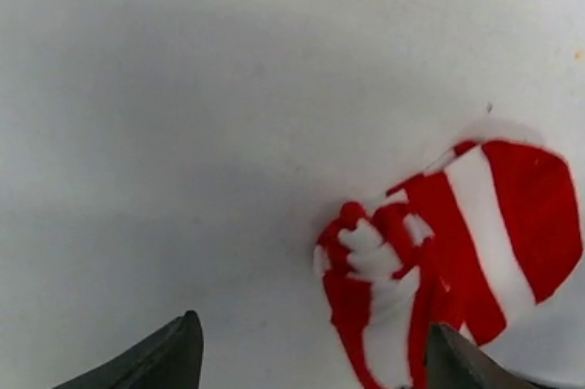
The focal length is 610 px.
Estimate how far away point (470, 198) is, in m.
0.221
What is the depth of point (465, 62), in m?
0.204
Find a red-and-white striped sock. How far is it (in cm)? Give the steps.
Pixel: (465, 246)
Edge pixels: (349, 358), (540, 149)
Apparent size = sqrt((540 - 349)^2 + (358 - 149)^2) = 283 px
Physical size ≈ 10.7 cm
Distance from the camera = focal length * physical size / apparent size = 610 * 10.7 / 283 = 23.1 cm
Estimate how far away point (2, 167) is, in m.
0.154
